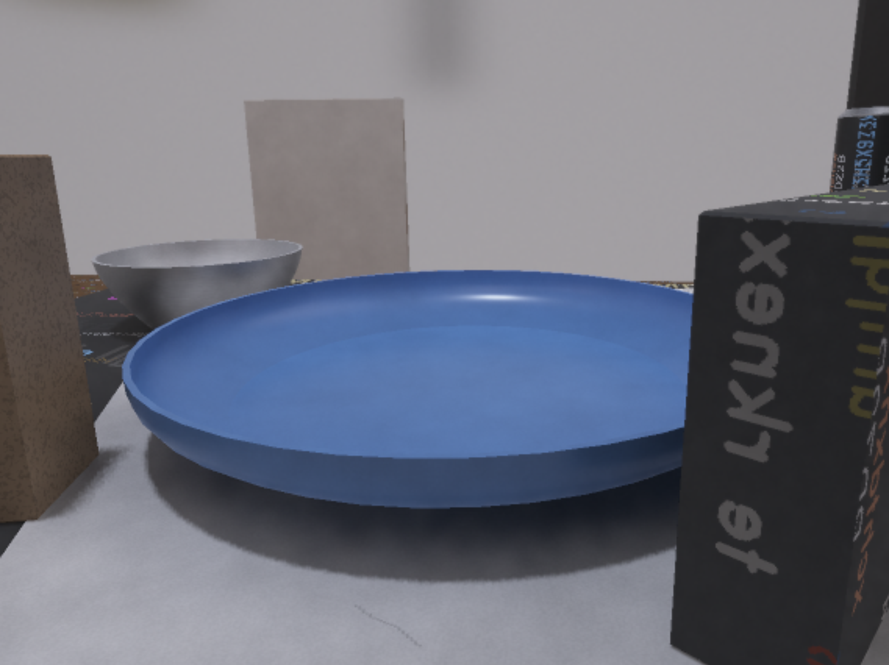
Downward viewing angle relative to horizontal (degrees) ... 16
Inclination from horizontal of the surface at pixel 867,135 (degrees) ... 90
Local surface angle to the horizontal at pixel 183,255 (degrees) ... 70
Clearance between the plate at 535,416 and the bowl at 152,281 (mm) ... 33
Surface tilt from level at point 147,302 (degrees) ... 59
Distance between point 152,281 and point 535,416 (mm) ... 243
